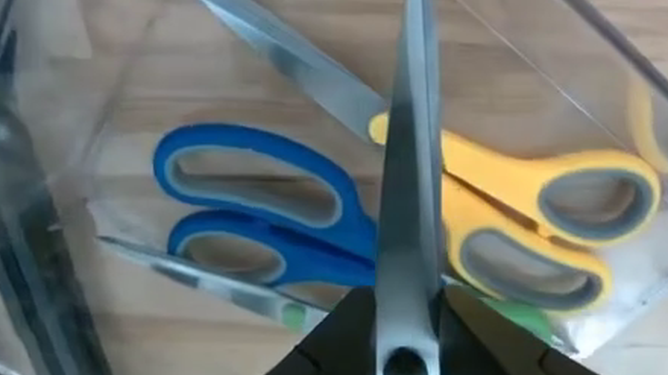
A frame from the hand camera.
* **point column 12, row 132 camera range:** 19.2 cm
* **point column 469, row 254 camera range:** 19.4 cm
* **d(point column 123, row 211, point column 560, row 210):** 17.5 cm
